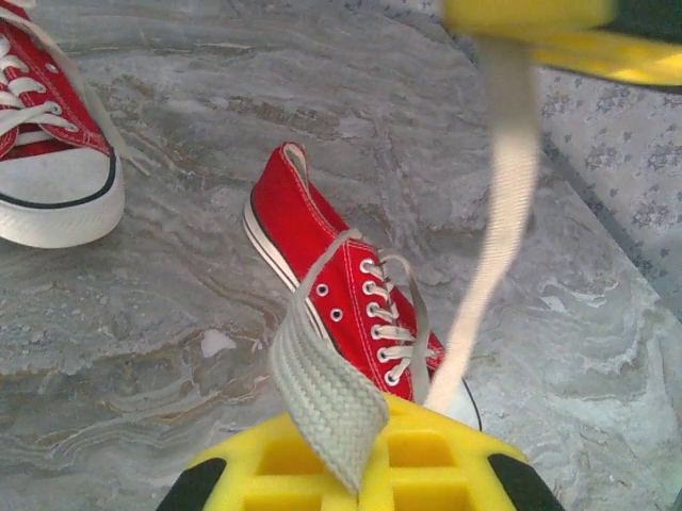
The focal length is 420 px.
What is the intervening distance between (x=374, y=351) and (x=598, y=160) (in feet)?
1.956

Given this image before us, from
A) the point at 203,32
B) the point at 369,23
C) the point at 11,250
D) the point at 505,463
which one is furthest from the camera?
the point at 369,23

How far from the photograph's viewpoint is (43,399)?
0.215 meters

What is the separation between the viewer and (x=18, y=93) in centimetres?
24.7

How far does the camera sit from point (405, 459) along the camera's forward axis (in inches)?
2.84

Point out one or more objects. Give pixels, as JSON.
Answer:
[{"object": "white lace", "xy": [502, 213]}]

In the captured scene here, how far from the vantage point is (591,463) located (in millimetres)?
359

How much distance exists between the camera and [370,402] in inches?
2.60

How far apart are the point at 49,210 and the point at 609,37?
0.832 feet

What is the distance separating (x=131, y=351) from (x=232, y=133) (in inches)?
8.39

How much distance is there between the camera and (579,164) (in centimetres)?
69.3

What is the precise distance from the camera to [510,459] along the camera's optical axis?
0.062m

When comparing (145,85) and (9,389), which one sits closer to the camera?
(9,389)

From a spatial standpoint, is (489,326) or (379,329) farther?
(489,326)

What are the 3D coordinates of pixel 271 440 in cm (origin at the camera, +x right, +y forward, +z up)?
(-1.3, 7.0, -3.1)

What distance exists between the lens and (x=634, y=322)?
51.0 centimetres

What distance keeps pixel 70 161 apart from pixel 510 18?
0.821ft

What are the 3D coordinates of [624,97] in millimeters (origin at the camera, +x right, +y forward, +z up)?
(421, 624, 240)
